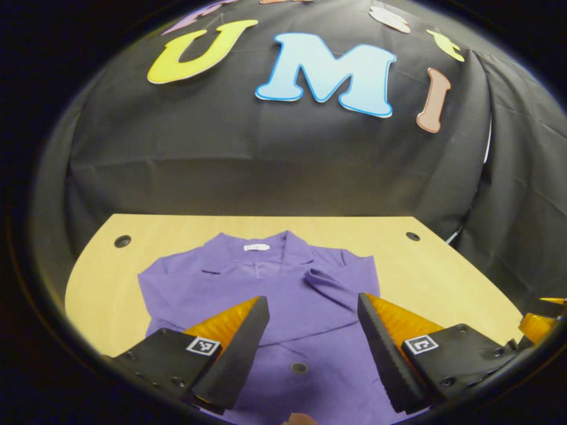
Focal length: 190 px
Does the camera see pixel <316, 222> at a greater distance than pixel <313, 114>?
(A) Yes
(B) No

(A) Yes

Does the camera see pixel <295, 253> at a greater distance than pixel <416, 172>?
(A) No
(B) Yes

(A) No

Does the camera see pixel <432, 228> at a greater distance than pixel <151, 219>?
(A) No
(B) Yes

(B) Yes

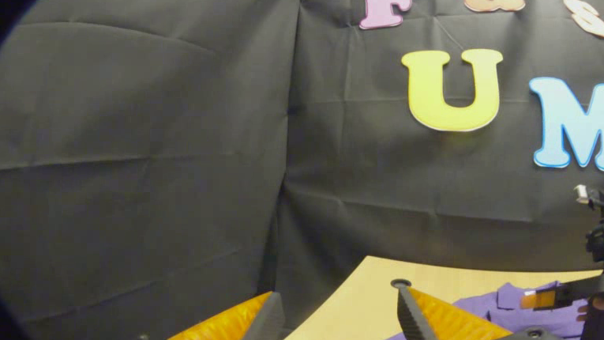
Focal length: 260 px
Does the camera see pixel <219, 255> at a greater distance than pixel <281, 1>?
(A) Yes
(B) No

(B) No

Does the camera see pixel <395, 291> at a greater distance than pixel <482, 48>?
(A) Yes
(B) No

(B) No

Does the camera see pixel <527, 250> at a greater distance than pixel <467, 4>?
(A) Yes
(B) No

(B) No

